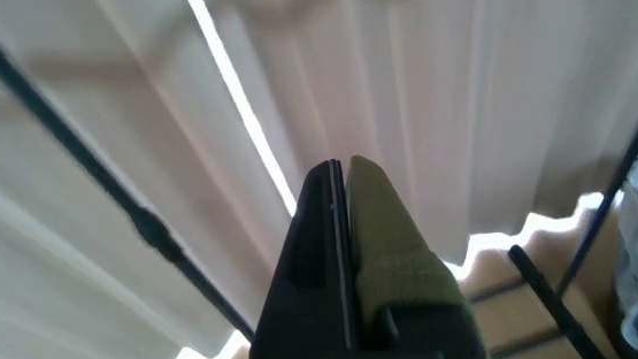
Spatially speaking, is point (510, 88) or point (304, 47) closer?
point (304, 47)

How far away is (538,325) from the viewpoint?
3.346ft

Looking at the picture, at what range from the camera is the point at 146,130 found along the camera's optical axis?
0.59 metres

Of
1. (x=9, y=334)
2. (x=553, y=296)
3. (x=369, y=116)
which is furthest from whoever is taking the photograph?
(x=553, y=296)

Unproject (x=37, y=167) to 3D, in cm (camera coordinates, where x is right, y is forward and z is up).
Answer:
(-43.5, 57.0, 1.9)

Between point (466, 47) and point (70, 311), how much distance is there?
39.78 inches

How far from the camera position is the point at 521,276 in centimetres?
111.3

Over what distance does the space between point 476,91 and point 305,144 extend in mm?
323

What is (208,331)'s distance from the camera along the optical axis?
1083 millimetres

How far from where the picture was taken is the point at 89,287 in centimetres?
84.8

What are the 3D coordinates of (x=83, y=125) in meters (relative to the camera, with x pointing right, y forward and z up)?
(-0.330, 0.519, 0.075)

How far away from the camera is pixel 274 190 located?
2.353 ft

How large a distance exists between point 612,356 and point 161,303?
112.1 cm

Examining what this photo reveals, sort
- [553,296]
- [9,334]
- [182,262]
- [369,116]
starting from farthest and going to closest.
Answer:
[553,296]
[9,334]
[369,116]
[182,262]

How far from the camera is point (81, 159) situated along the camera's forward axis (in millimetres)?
369

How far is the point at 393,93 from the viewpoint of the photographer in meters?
0.69

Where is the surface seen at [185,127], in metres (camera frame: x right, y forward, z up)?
(-0.227, 0.637, 0.089)

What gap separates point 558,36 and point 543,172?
394 mm

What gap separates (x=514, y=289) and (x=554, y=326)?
0.13 m

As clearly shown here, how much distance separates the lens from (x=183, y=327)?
99.9 centimetres

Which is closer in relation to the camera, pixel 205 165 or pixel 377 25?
pixel 377 25

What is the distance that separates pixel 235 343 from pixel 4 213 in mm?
790
